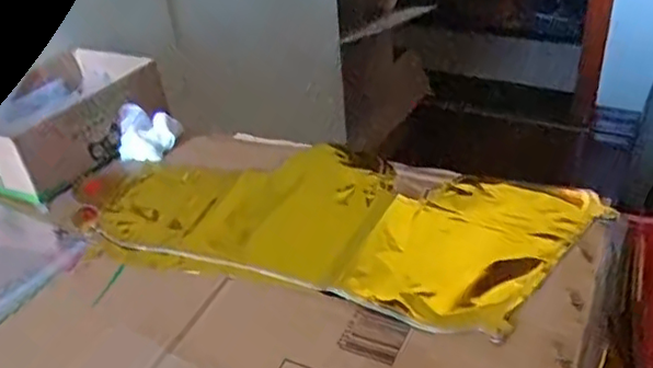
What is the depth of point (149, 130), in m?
0.618
